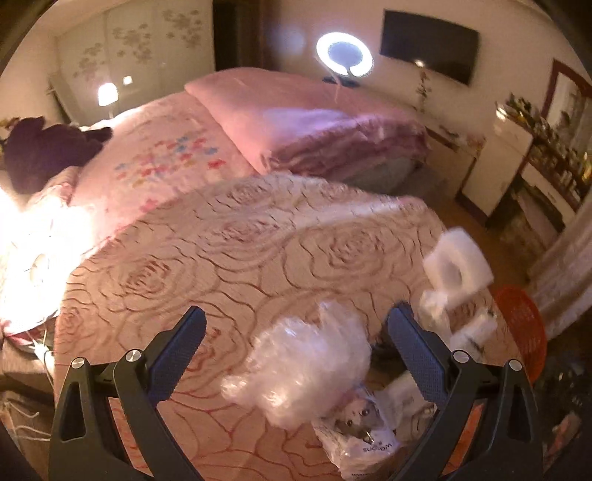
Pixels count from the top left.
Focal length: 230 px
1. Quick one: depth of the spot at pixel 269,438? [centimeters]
14.2 cm.
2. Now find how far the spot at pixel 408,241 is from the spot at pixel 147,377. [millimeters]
323 mm.
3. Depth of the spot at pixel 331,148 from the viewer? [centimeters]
61.2 cm.
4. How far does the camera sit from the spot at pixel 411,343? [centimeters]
8.0 cm.
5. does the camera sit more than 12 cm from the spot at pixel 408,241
Yes.
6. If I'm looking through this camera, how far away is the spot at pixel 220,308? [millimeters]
220 mm.
